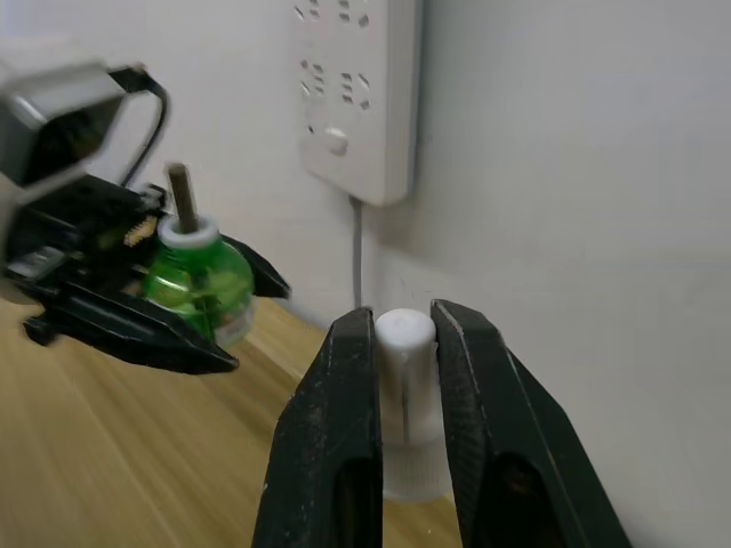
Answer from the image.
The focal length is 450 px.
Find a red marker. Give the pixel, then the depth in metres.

Not in this picture.

dist the point at column 185, row 467 to the white cap @ column 407, row 376 in metres?

0.335

Give me the range from the camera to the point at column 55, row 220. I need it in metres.

0.168

